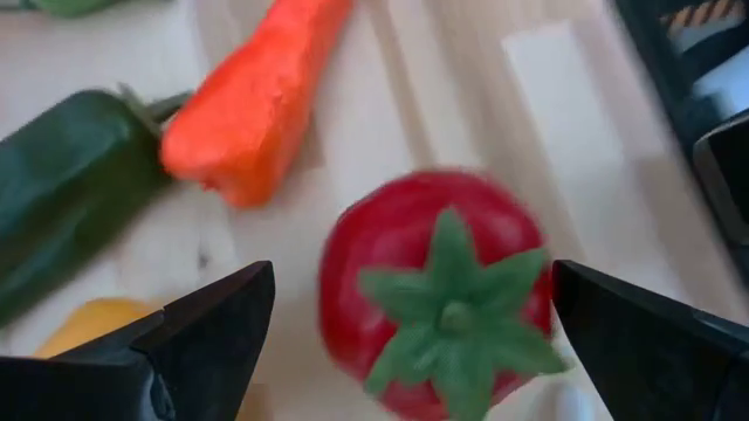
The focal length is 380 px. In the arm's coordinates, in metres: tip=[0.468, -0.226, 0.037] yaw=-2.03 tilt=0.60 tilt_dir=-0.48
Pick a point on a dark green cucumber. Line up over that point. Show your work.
Dark green cucumber: at (63, 186)
Going straight down, the gripper lands at: (413, 280)
Gap right in the image ≈ -0.111 m
Gap up in the image ≈ 0.030 m
Image right, in the arm's axes = (cos(yaw), sin(yaw)) = (cos(-2.03), sin(-2.03)) = (-0.443, -0.896)
Image up, in the arm's axes = (-sin(yaw), cos(yaw)) = (0.896, -0.443)
Move = gap right × image right + gap up × image up = -0.111 × (-0.443, -0.896) + 0.030 × (0.896, -0.443) = (0.076, 0.086) m
Goal = tip + move = (0.468, -0.226) + (0.076, 0.086) = (0.544, -0.140) m
Distance to move = √(0.076² + 0.086²) = 0.115 m
Lined up already (within 0.02 m)? 0.115 ≥ 0.02, so no
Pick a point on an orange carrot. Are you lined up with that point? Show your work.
Orange carrot: at (252, 105)
Going straight down, the gripper lands at: (413, 280)
Gap right in the image ≈ -0.050 m
Gap up in the image ≈ 0.054 m
Image right, in the arm's axes = (cos(yaw), sin(yaw)) = (cos(-2.03), sin(-2.03)) = (-0.443, -0.896)
Image up, in the arm's axes = (-sin(yaw), cos(yaw)) = (0.896, -0.443)
Move = gap right × image right + gap up × image up = -0.050 × (-0.443, -0.896) + 0.054 × (0.896, -0.443) = (0.071, 0.021) m
Goal = tip + move = (0.468, -0.226) + (0.071, 0.021) = (0.539, -0.205) m
Distance to move = √(0.071² + 0.021²) = 0.074 m
Lined up (within 0.02 m)? 0.074 ≥ 0.02, so no
